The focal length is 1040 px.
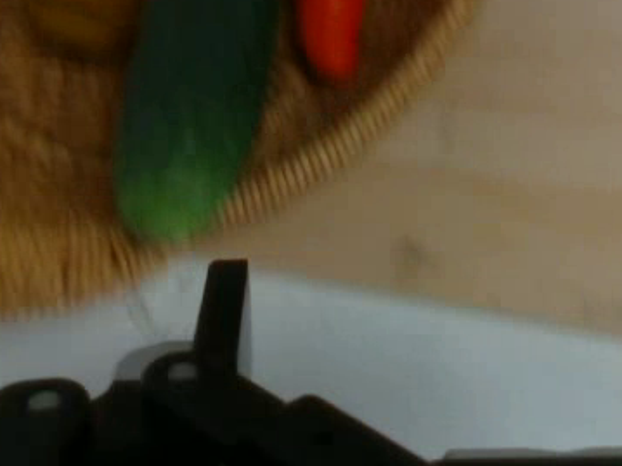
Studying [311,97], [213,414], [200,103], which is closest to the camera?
[213,414]

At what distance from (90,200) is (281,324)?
0.249ft

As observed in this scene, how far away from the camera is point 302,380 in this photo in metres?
0.34

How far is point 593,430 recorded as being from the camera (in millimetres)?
324

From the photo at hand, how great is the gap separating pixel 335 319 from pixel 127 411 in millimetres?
201

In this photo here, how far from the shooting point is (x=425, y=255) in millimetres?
344

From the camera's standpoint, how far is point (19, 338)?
0.35 meters

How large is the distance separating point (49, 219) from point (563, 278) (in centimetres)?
16.6

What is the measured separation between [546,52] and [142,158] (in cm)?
14.8

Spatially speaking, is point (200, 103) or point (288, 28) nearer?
point (200, 103)

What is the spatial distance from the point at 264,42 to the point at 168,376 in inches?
7.89

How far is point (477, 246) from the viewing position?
343 mm

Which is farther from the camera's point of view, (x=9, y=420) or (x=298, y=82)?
(x=298, y=82)

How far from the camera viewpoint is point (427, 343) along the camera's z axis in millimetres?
336

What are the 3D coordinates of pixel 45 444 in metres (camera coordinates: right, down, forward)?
(-0.030, 0.024, 0.122)

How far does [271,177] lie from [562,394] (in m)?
0.11

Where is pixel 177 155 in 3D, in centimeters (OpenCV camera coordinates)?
(-3.9, -2.3, 30.5)

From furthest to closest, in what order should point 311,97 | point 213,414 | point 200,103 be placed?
point 311,97
point 200,103
point 213,414

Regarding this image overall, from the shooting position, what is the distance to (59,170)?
0.36 meters

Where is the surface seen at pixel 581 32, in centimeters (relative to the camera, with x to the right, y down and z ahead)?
(9.4, -7.0, 36.2)

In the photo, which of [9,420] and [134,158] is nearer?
[9,420]

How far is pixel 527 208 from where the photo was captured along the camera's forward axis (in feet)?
1.13

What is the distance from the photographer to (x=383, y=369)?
335 millimetres
